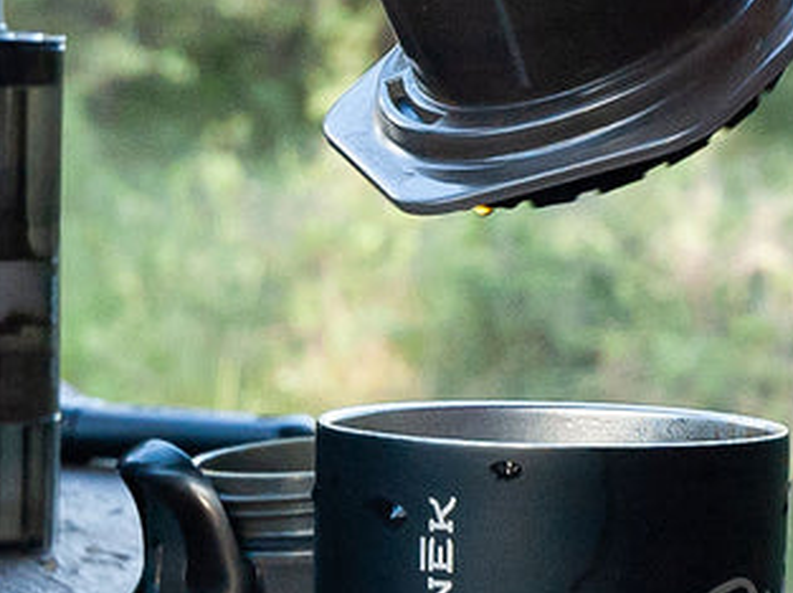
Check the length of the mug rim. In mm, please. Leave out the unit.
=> 90
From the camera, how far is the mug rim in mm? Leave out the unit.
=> 886
